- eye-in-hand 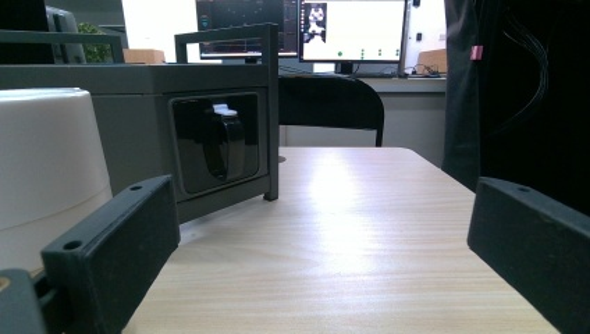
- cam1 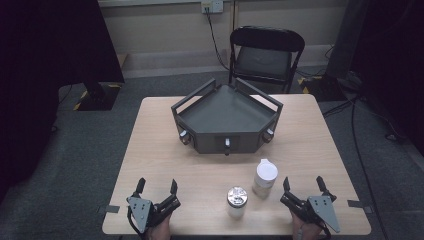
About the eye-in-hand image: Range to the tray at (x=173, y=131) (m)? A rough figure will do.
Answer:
Depth: 0.18 meters.
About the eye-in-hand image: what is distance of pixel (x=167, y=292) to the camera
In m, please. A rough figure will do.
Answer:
Roughly 0.15 meters from the viewpoint.
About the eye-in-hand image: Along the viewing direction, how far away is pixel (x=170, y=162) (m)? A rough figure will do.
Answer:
It's about 0.18 meters away.
